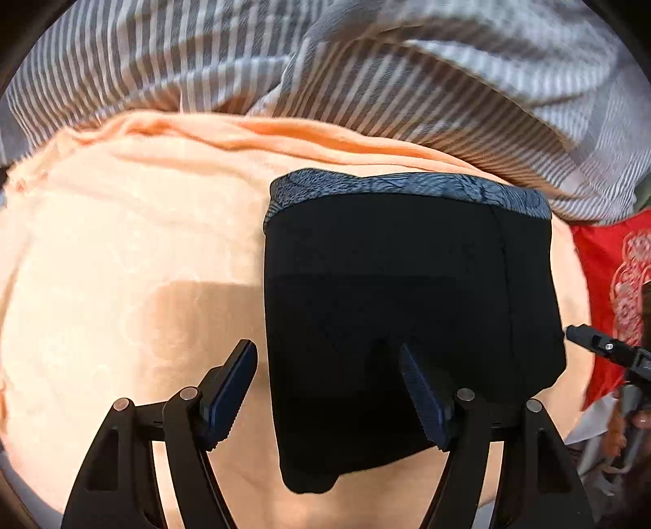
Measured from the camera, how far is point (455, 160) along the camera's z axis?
0.820 ft

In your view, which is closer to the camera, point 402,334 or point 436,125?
point 402,334

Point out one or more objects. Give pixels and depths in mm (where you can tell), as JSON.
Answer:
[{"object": "peach blanket", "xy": [121, 264], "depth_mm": 143}, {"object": "black pants", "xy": [406, 326], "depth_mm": 128}, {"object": "striped bedding", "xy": [406, 81], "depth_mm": 168}, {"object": "blue-grey patterned waistband", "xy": [406, 188]}]

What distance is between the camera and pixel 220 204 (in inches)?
6.91

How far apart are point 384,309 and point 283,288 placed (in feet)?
0.180

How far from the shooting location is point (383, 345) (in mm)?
125

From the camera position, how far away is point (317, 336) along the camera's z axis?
0.125m

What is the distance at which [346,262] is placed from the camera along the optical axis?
5.13 inches

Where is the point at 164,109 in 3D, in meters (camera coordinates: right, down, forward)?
(-0.165, -0.169, 0.167)

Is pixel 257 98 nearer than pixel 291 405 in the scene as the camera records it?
No

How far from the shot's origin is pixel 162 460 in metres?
0.120

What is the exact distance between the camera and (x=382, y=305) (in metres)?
0.129

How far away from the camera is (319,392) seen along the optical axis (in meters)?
0.117

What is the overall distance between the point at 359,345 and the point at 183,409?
0.088 metres

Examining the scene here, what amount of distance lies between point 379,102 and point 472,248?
0.539ft

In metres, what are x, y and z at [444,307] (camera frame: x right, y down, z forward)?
(0.066, 0.017, 0.132)

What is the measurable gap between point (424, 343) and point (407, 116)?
218 millimetres
